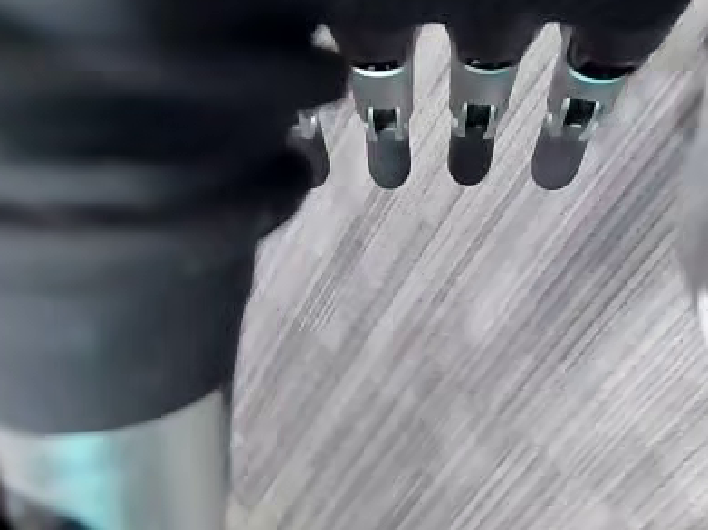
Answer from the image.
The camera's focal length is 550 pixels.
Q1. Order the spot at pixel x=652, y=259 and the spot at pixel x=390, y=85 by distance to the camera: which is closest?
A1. the spot at pixel x=390, y=85

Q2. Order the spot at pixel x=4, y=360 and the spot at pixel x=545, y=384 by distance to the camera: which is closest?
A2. the spot at pixel x=4, y=360

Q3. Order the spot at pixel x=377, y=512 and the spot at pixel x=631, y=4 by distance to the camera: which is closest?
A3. the spot at pixel x=631, y=4

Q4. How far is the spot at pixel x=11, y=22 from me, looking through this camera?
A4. 4.6 cm

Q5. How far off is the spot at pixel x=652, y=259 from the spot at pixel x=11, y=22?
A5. 58.4 cm

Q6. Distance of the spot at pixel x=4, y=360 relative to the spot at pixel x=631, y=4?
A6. 9.7 cm

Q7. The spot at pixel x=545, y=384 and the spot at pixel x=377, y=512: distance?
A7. 28.0 cm

